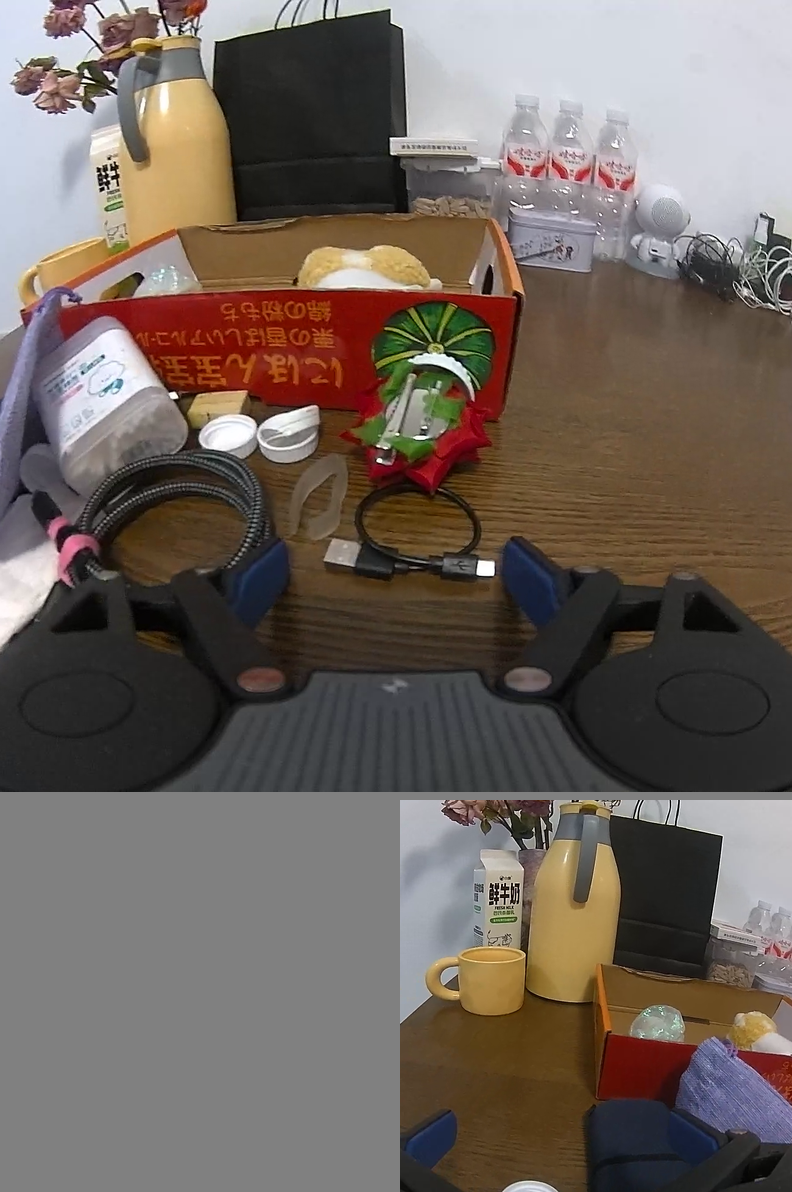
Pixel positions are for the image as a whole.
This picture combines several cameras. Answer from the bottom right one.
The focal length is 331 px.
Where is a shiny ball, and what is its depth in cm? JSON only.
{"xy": [657, 1022], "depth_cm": 35.0}
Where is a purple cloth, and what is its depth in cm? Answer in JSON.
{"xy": [736, 1093], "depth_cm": 20.7}
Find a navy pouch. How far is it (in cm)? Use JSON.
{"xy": [630, 1146], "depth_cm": 21.4}
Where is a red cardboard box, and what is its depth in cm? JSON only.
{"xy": [639, 1062], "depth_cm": 27.8}
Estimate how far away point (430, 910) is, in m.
0.718
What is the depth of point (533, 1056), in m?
0.364
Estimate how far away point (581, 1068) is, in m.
0.350
